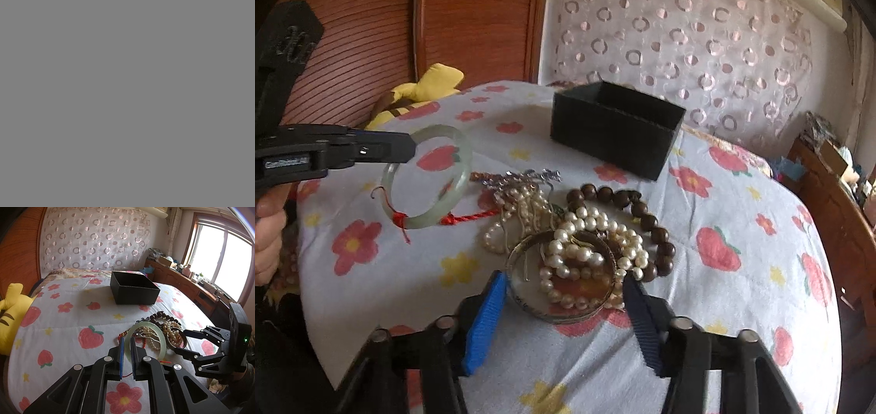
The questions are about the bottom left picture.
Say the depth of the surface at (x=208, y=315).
66.9cm.
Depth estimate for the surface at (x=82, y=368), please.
6.5cm.
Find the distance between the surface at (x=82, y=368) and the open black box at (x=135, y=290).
22.0cm.
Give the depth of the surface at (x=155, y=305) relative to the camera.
31.0cm.
